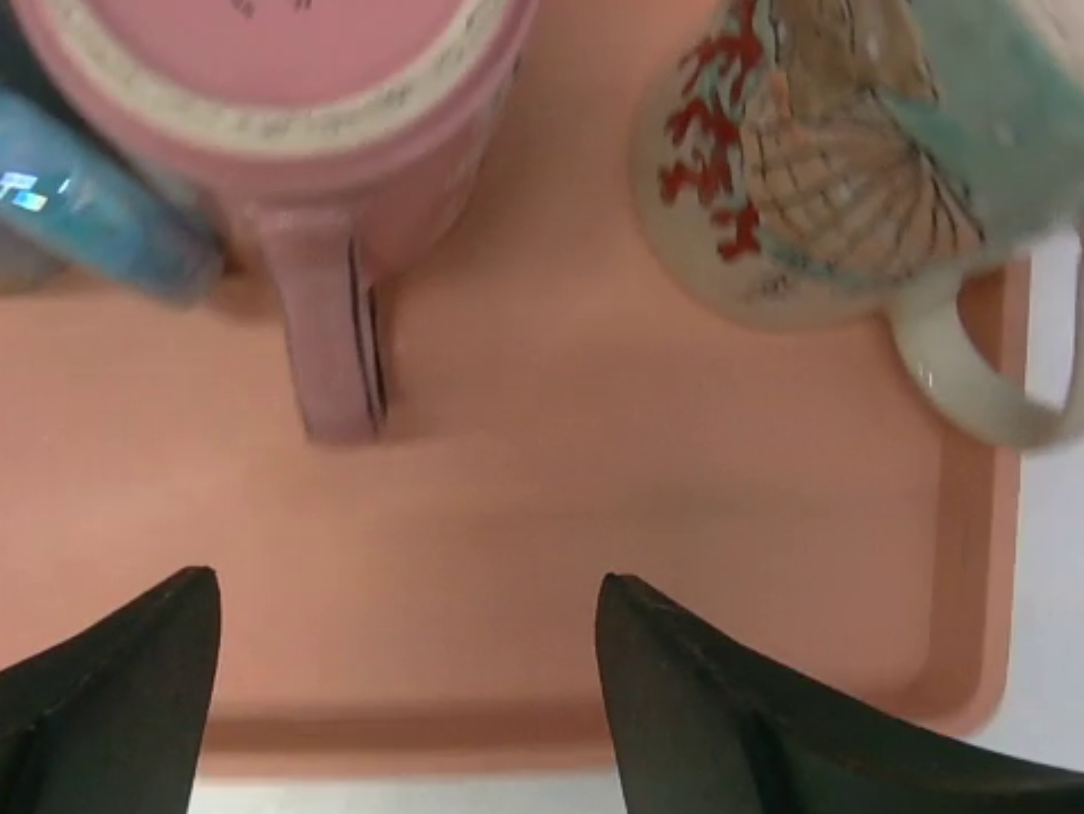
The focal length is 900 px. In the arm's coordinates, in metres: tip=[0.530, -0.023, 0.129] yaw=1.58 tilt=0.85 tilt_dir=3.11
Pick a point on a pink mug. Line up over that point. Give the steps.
Pink mug: at (271, 73)
Where the gripper would land: (395, 539)
Error right in the image ≈ -0.020 m
Error up in the image ≈ 0.077 m
Image right, in the arm's axes = (cos(yaw), sin(yaw)) = (cos(1.58), sin(1.58)) = (-0.009, 1.000)
Image up, in the arm's axes = (-sin(yaw), cos(yaw)) = (-1.000, -0.009)
Move = error right * image right + error up * image up = -0.020 * (-0.009, 1.000) + 0.077 * (-1.000, -0.009) = (-0.077, -0.021) m
Goal = tip + move = (0.530, -0.023) + (-0.077, -0.021) = (0.453, -0.044) m
Distance to move = sqrt((-0.077)^2 + (-0.021)^2) = 0.080 m
Lined up before the move (within 0.02 m)? 0.080 >= 0.02, so no
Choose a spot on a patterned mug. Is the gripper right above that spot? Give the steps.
Patterned mug: at (816, 162)
Where the gripper would land: (395, 539)
Error right in the image ≈ 0.078 m
Error up in the image ≈ 0.078 m
Image right, in the arm's axes = (cos(yaw), sin(yaw)) = (cos(1.58), sin(1.58)) = (-0.009, 1.000)
Image up, in the arm's axes = (-sin(yaw), cos(yaw)) = (-1.000, -0.009)
Move = error right * image right + error up * image up = 0.078 * (-0.009, 1.000) + 0.078 * (-1.000, -0.009) = (-0.079, 0.077) m
Goal = tip + move = (0.530, -0.023) + (-0.079, 0.077) = (0.451, 0.054) m
Distance to move = sqrt((-0.079)^2 + 0.077^2) = 0.110 m
Lined up (within 0.02 m)? 0.110 >= 0.02, so no
